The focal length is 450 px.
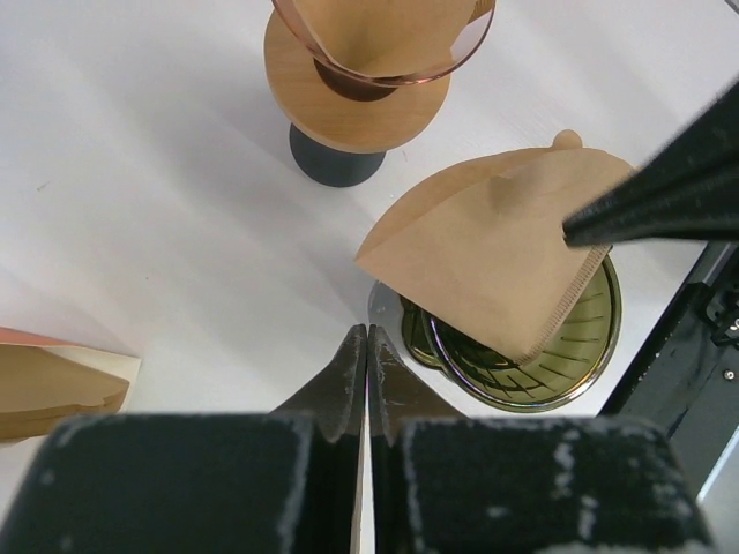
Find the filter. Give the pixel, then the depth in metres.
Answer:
(491, 254), 0.202 metres

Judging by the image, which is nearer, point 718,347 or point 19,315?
point 19,315

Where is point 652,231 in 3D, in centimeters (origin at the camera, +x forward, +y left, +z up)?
(14.6, -9.1, 1.6)

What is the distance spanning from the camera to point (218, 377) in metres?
0.387

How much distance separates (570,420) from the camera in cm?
3.4

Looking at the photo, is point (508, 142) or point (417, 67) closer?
point (417, 67)

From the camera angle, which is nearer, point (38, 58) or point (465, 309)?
point (465, 309)

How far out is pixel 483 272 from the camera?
20.6 centimetres

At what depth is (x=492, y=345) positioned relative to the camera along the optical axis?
23.1cm

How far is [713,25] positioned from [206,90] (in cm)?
56.4

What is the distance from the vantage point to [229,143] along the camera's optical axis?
406 millimetres

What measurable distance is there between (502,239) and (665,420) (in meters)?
0.387

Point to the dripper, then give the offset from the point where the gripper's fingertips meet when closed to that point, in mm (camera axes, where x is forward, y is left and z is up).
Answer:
(587, 332), offset (92, -117, -10)

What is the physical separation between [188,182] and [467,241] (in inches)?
11.59

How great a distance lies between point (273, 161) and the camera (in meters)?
0.411

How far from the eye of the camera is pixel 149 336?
1.246ft

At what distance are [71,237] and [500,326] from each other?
0.357 metres

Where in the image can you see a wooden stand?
(352, 81)

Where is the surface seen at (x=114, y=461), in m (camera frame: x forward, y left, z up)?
(0.032, 0.019, -0.013)

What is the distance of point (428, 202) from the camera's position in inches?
7.41
